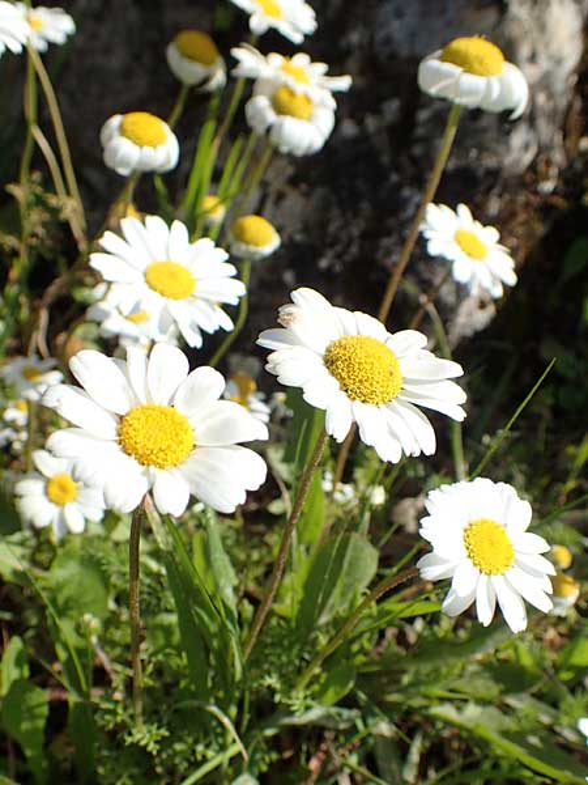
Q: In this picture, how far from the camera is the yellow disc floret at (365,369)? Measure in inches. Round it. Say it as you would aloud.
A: Eight inches.
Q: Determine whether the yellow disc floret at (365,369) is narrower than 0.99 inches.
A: Yes.
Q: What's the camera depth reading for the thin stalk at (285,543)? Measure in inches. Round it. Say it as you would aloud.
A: Nine inches.
